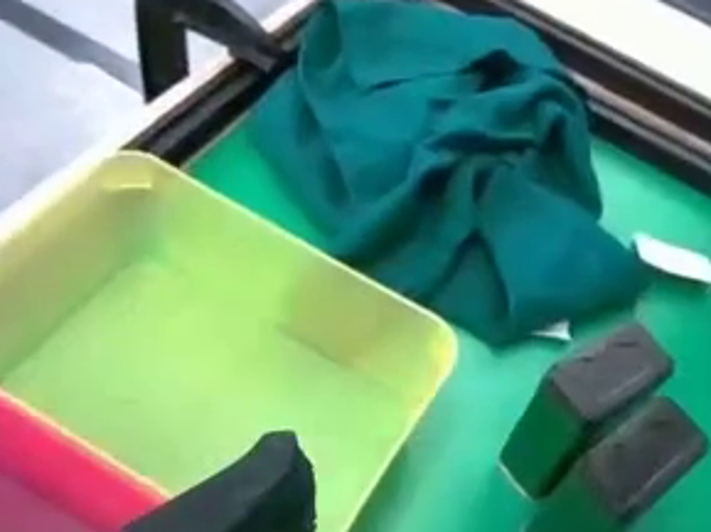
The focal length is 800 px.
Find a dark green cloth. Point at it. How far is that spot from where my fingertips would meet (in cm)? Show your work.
Where the fingertips would meet: pixel (536, 475), depth: about 11.0 cm
Dark green cloth: pixel (456, 131), depth: about 44.3 cm
Forward = object depth - fingertip depth = 44.3 - 11.0 = 33.3 cm
Right of the fingertips: about -1.4 cm
Down from the fingertips: about -13.2 cm
Straight-line distance = sqrt(forward^2 + right^2 + down^2) = sqrt(33.3^2 + (-1.4)^2 + (-13.2)^2) = 35.8 cm
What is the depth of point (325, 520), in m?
0.357
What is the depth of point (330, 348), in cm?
39.9
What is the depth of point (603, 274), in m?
0.442
